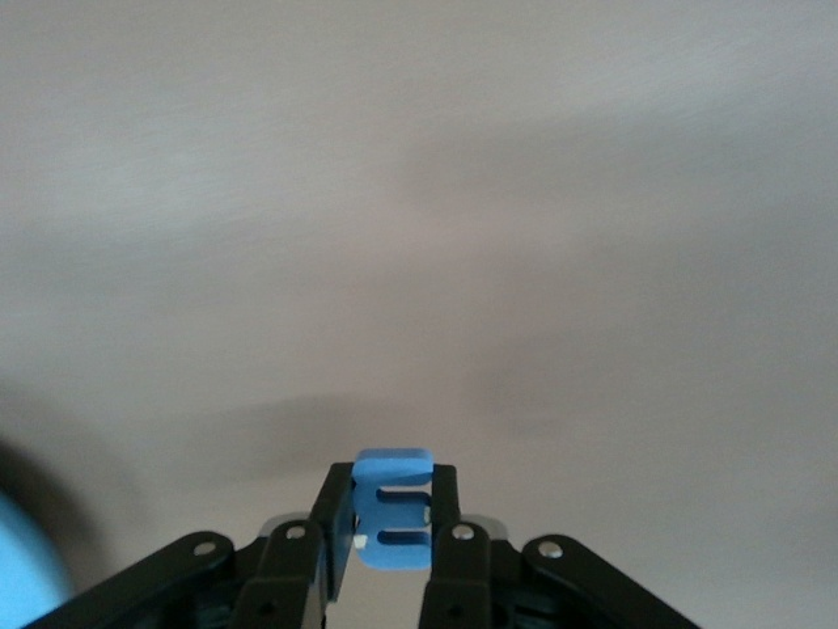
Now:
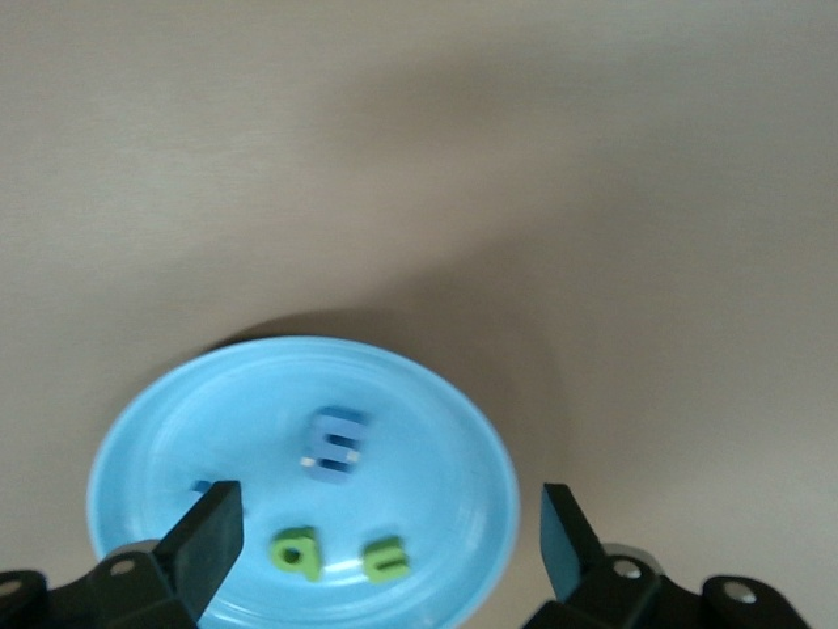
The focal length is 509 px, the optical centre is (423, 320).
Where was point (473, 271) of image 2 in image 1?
[59, 396]
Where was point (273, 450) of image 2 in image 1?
out of view
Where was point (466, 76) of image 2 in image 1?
[39, 215]
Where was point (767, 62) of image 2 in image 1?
[349, 249]
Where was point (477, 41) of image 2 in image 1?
[47, 185]
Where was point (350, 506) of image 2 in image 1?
out of view
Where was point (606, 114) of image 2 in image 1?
[184, 272]
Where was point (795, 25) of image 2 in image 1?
[373, 220]
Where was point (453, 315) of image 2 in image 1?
[42, 433]
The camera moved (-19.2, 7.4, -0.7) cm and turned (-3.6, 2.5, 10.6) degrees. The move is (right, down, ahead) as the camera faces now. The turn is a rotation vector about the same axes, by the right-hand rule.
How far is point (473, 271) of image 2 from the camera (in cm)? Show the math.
In image 1: (59, 396)
Lens distortion: small
Without the rotation = (59, 396) rotated by (3.6, -2.5, -10.6) degrees = (47, 434)
Disparity in x = 47 − 473 = -426 px
Pixels from centre = 47 − 423 = -376 px
Depth = (focal length × move right − pixels from centre × move ahead) / disparity = (509 × (-19.2) − (-376) × (-0.7)) / (-426) = (-9772.8 − 263.2) / (-426) = -10036 / (-426) = 23.6 cm
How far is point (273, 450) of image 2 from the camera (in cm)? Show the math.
In image 1: out of view, so can't triangulate
Estimated depth ≈ 25.0 cm
